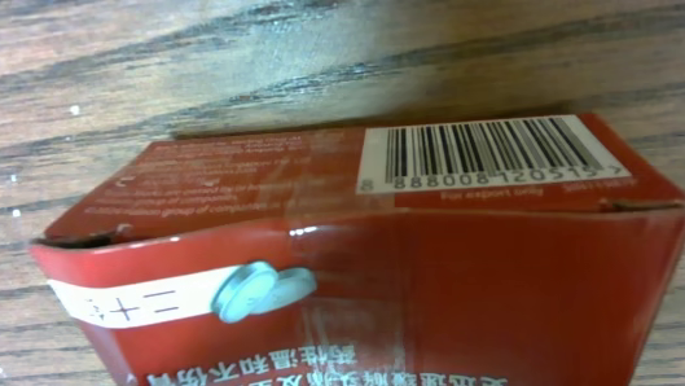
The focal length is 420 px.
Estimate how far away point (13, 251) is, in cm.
8.7
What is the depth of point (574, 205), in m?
0.044
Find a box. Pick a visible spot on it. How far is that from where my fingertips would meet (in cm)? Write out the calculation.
Where the fingertips would meet: at (379, 385), depth ≈ 9.5 cm
Box: at (356, 295), depth ≈ 4.9 cm
Forward = object depth − fingertip depth = 4.9 − 9.5 = -4.6 cm
Right of the fingertips ≈ -0.3 cm
Down from the fingertips ≈ -2.7 cm
Distance = √(forward² + right² + down²) = √((-4.6)² + (-0.3)² + (-2.7)²) = 5.3 cm
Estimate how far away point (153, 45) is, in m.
0.064
